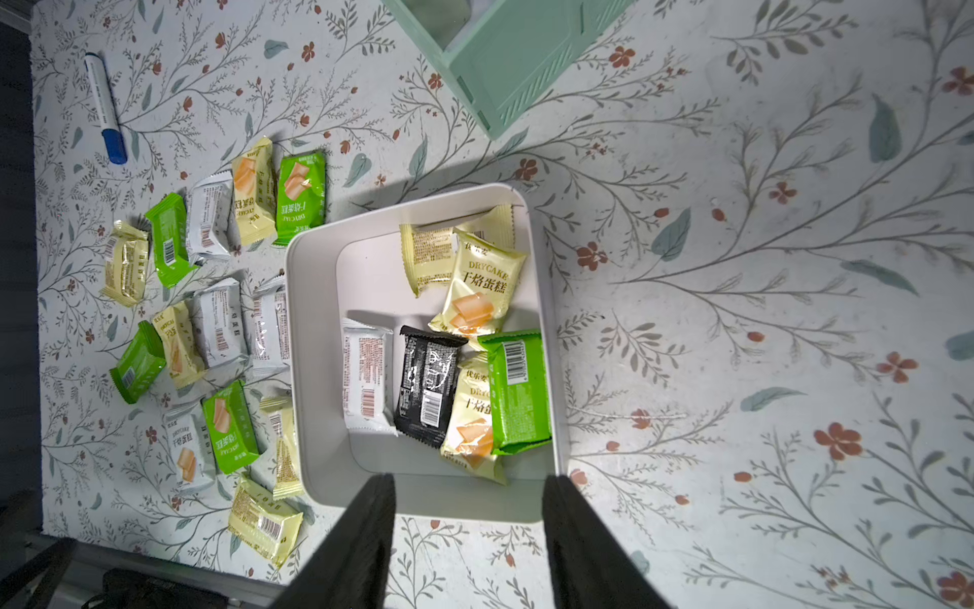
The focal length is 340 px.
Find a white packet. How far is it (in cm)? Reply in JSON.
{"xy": [366, 380], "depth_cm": 27.6}
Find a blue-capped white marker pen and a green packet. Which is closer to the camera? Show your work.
Blue-capped white marker pen: pixel (103, 104), depth ≈ 43.1 cm
Green packet: pixel (519, 390), depth ≈ 21.7 cm
Comparison: 21.7 < 43.1
Closer: green packet
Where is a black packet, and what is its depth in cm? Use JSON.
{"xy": [429, 390], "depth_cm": 25.4}
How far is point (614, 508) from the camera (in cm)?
22.8
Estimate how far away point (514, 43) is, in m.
0.195
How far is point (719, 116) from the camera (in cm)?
21.2
